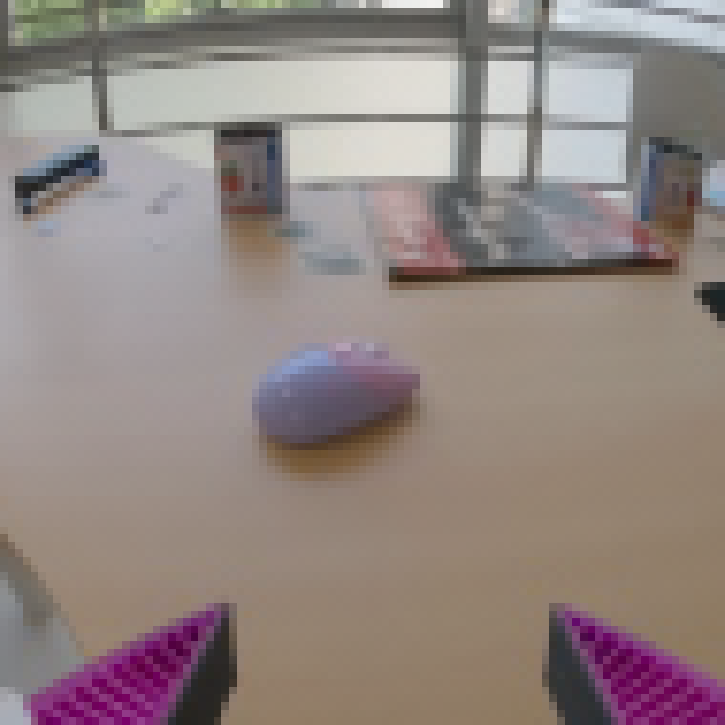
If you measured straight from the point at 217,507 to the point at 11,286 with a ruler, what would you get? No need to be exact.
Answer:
0.4m
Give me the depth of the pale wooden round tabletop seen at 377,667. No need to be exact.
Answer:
0.3m
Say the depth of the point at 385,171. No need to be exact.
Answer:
2.0m
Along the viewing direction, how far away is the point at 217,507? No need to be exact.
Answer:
0.3m
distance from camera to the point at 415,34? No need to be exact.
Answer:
1.8m
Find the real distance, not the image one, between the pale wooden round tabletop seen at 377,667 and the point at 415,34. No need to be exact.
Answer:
1.9m
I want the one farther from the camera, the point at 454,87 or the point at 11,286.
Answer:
The point at 454,87
